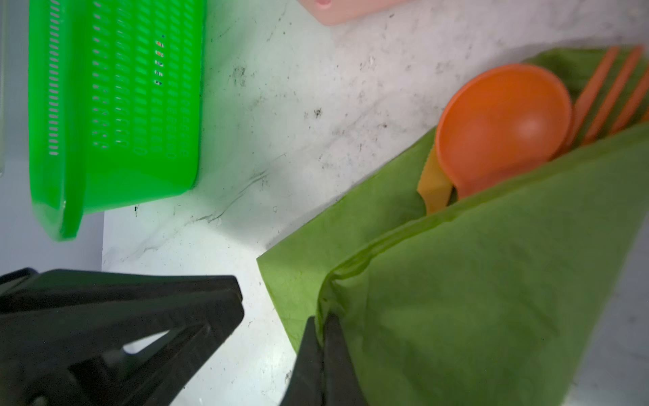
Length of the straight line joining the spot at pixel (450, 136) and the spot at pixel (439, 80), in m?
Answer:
0.033 metres
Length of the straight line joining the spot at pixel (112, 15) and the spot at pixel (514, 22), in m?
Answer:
0.232 metres
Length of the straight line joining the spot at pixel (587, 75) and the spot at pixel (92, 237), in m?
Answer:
0.704 metres
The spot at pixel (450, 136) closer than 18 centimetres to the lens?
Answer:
yes
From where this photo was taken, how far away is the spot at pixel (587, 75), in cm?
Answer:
7.7 centimetres
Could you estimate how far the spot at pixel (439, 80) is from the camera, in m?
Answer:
0.110 metres
